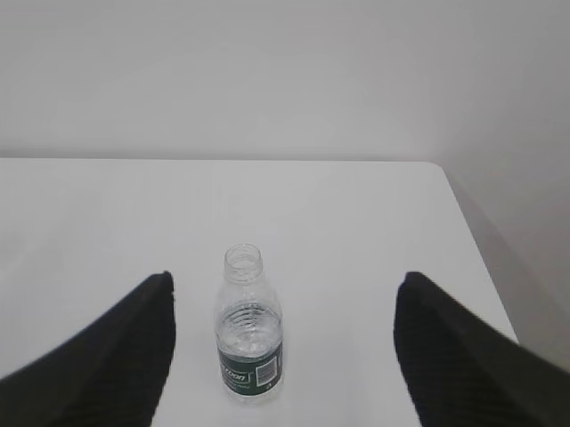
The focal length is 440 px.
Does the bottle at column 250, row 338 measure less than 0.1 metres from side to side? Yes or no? Yes.
